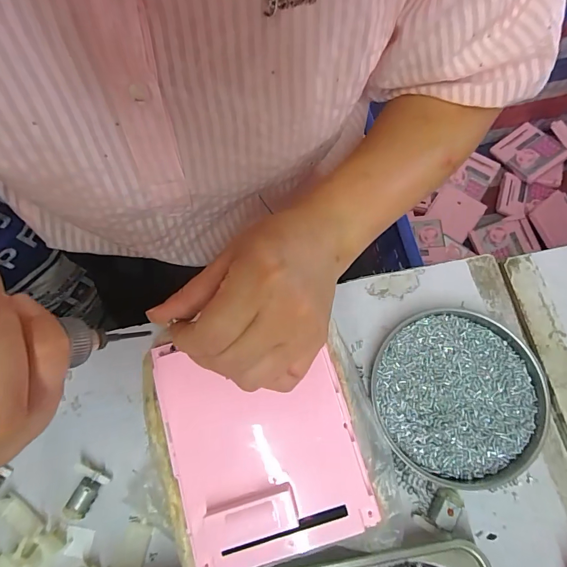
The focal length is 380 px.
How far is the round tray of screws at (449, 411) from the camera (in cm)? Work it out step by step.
Opposite edges: (461, 309), (461, 490)
True size ≈ 14.7 cm
Size in pixels = 490 − 309 = 181 px
Distance = focal length × true size / size in pixels = 380 × 14.7 / 181 = 30.9 cm
